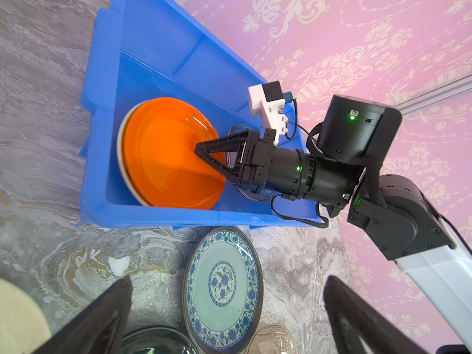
Question: Suppose the left side of the image were blacked out. Would the part of the blue plastic bin at <161, 45> be hidden?
Answer: Yes

Question: If you stood beside the camera facing the same way as the lens, which side is the blue plastic bin at <161, 45> on, left or right?
Answer: Left

Question: I want a half-size crop that includes the part of the cream plate at <120, 143>. Which half do I discard, left or right?
Answer: Right

